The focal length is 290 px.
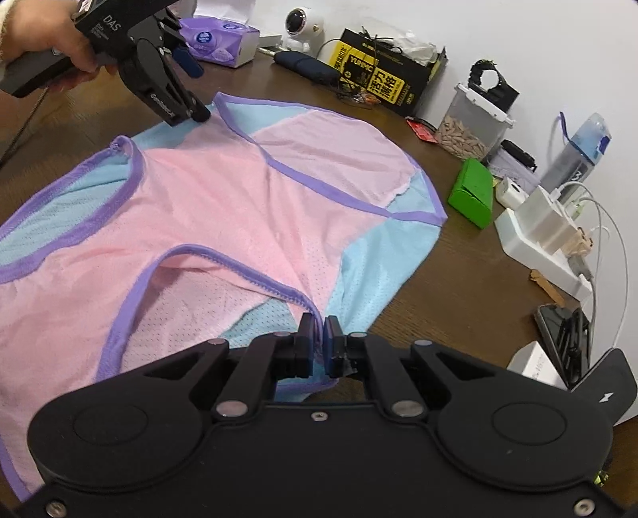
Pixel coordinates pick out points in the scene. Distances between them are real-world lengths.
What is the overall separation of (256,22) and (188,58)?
1.744 feet

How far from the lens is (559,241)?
29.9cm

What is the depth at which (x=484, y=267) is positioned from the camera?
0.288 meters

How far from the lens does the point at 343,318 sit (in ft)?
0.601

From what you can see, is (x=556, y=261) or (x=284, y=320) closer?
(x=284, y=320)

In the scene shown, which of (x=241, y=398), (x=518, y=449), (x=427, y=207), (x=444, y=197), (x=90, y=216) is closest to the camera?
(x=518, y=449)

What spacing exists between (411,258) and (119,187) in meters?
0.243

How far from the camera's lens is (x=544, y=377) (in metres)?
0.173

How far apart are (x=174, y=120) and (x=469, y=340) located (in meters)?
0.302

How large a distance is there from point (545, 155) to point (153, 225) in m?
0.649

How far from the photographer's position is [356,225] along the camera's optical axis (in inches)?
9.71

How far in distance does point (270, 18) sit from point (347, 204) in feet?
2.109

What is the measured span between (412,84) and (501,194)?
24.9 cm

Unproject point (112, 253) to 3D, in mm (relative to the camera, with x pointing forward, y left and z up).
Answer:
(152, 128, -1)

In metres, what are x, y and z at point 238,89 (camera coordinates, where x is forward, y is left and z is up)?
(0.364, 0.114, 0.227)

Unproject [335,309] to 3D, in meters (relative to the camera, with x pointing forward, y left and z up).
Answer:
(0.185, -0.010, -0.036)

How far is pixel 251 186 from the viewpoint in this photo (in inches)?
9.24

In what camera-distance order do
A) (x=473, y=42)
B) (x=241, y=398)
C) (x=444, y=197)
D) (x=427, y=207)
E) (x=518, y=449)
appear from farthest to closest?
1. (x=473, y=42)
2. (x=444, y=197)
3. (x=427, y=207)
4. (x=241, y=398)
5. (x=518, y=449)

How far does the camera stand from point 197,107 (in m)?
0.237

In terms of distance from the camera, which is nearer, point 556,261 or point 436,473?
point 436,473

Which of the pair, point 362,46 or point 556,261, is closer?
point 556,261

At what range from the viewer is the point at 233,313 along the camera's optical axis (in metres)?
0.161

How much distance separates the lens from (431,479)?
3.6 centimetres
